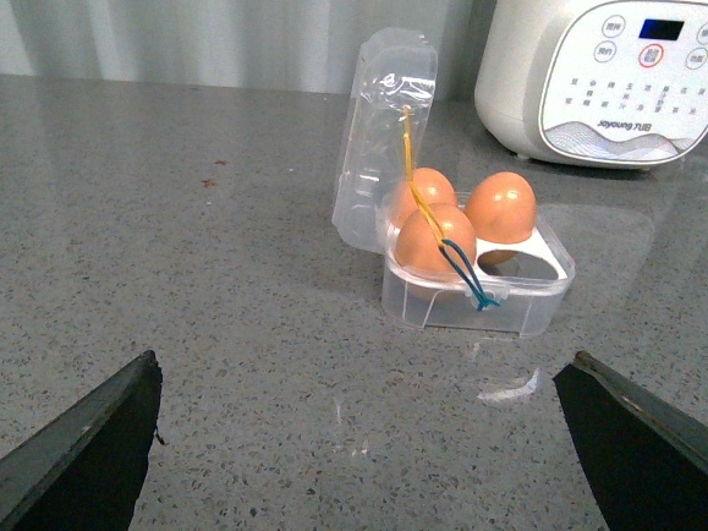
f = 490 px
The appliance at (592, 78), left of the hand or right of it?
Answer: right
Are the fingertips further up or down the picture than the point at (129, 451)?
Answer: up
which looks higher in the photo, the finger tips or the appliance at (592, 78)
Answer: the appliance at (592, 78)
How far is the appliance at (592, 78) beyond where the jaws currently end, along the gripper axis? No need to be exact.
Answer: ~36 cm
